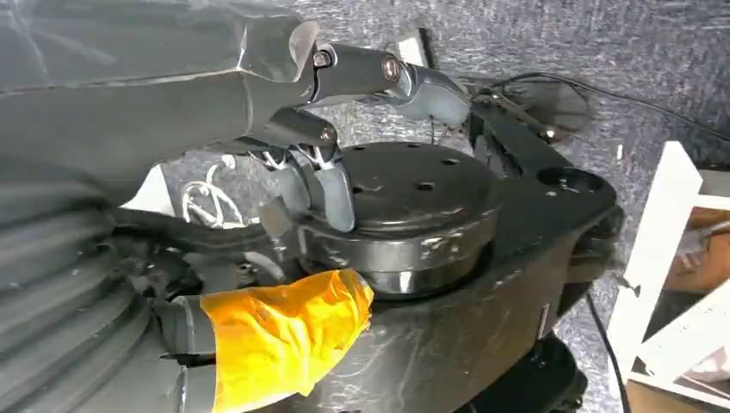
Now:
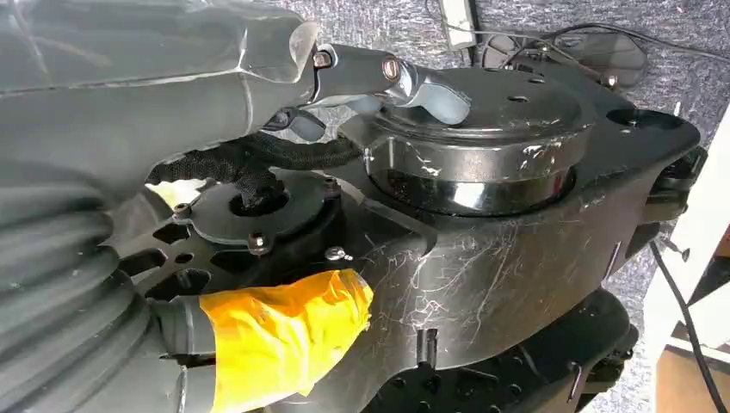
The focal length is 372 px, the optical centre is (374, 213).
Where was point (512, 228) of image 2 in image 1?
[422, 313]
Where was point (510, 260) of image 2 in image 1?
[424, 342]
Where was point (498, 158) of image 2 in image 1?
[399, 251]
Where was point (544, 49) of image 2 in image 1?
[494, 97]
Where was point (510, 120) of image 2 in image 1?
[413, 211]
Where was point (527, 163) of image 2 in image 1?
[429, 253]
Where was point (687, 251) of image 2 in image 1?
[638, 287]
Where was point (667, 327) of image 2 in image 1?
[627, 362]
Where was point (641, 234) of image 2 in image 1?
[573, 291]
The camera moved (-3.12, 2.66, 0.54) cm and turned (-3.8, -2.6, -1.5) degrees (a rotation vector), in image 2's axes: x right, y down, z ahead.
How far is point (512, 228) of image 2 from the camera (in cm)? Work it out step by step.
Match in image 1: (422, 313)
Lens distortion: small
With the camera's turn undone = (422, 313) rotated by (3.8, 2.6, 1.5) degrees = (436, 289)
Disparity in x = 436 - 512 = -76 px
Pixels from centre = 436 - 374 = 62 px
Depth = (focal length * move right - pixels from centre * move ahead) / disparity = (372 * (-3.12) - 62 * 0.54) / (-76) = (-1160.64 - 33.48) / (-76) = -1194.12 / (-76) = 15.7 cm
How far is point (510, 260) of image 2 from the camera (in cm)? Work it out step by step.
Match in image 1: (424, 342)
Lens distortion: small
With the camera's turn undone = (424, 342) rotated by (3.8, 2.6, 1.5) degrees = (437, 317)
Disparity in x = 437 - 510 = -73 px
Pixels from centre = 437 - 374 = 63 px
Depth = (focal length * move right - pixels from centre * move ahead) / disparity = (372 * (-3.12) - 63 * 0.54) / (-73) = (-1160.64 - 34.02) / (-73) = -1194.66 / (-73) = 16.4 cm
